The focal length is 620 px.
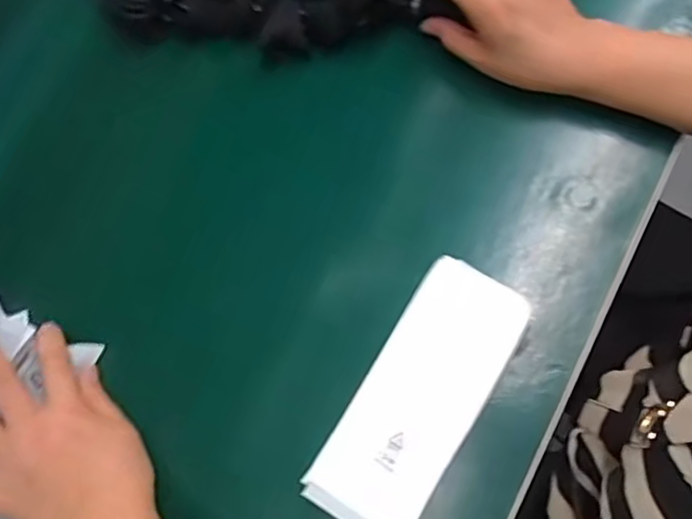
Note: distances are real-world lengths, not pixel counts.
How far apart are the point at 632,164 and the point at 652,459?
244mm

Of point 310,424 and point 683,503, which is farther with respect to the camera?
point 310,424

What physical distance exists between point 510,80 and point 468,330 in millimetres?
183

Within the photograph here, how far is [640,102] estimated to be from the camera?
41.8cm

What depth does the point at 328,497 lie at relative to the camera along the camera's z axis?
0.391 metres

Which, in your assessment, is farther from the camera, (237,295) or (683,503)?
(237,295)

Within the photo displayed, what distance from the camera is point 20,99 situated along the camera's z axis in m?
0.723

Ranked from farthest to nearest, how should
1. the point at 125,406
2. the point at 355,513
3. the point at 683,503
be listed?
the point at 125,406 > the point at 355,513 > the point at 683,503

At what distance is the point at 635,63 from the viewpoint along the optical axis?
1.354 ft

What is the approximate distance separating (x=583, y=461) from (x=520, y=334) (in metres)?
0.101

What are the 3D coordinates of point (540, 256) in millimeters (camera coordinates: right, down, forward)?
(138, -2, 429)

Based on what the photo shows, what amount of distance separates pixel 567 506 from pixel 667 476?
6.43 inches

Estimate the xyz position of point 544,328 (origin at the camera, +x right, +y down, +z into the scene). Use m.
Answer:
(0.137, 0.047, 0.413)

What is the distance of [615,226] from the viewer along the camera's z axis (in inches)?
16.82

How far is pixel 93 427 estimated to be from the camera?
1.380ft

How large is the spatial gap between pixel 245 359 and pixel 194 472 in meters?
0.083

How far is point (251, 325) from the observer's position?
0.465m

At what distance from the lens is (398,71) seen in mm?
467

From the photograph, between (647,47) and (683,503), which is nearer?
(683,503)

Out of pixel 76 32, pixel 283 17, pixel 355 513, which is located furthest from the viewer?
pixel 76 32

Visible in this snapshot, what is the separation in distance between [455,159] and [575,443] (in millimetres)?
221

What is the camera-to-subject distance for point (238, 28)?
0.500 m

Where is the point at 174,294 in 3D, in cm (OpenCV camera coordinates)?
(-12.0, 2.6, 46.5)
